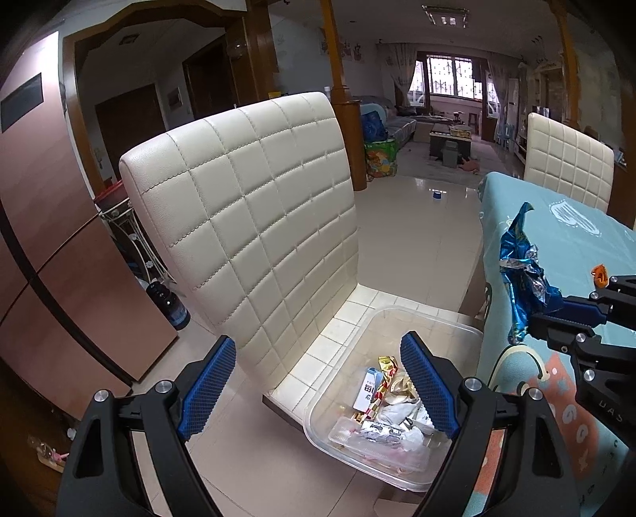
### I want to know how far the surface at (127, 216) is from the camera. Give it in centimetres. A rough figure will do.
113 cm

### Tell me the distance between the camera and the surface at (302, 193). Give it in centimetres. A rough figure will do.
40 cm

### Is the surface at (413, 313) farther from the camera than the surface at (390, 199)? Return a boolean.
false

### Kindly provide the distance between the surface at (390, 199) and the surface at (127, 216). Give it in centimetres. A rough figure will do.
206 cm

### Between the surface at (233, 100) and the surface at (468, 218), which is at greater depth?
the surface at (233, 100)

### Tell me the distance from the viewpoint to the surface at (373, 374). Give it in centimetres. A rough figure will do.
41 cm

### Say how far the surface at (468, 218) is from the surface at (373, 374). Give it in centimetres. A rough figure will do.
180 cm

